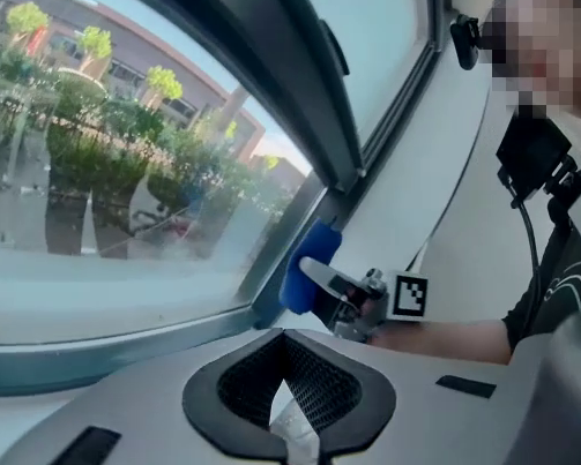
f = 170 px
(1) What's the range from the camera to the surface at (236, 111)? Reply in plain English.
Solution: Around 28.1 centimetres.
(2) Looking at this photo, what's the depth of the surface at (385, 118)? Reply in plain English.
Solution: Around 50.3 centimetres.
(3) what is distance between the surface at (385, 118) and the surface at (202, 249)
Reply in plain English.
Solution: It's about 71.2 centimetres.
